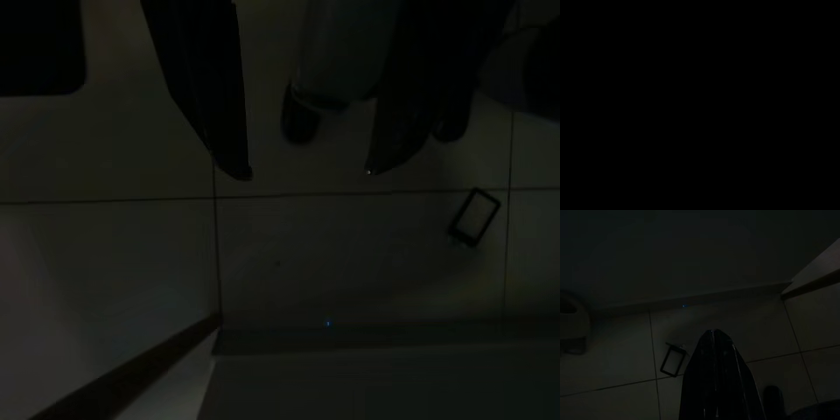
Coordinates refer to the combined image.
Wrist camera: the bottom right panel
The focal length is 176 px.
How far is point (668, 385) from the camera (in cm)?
64.6
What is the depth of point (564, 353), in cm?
64.2
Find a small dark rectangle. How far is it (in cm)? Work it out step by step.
Pixel: (673, 359)
Edges: (665, 373), (677, 346)
Span in pixels = √((677 - 665)² + (373 - 346)²) = 30 px
Real span ≈ 10.9 cm
Depth = focal length · real span / span in pixels = 176 · 10.9 / 30 = 63.9 cm
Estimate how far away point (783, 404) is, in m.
0.647
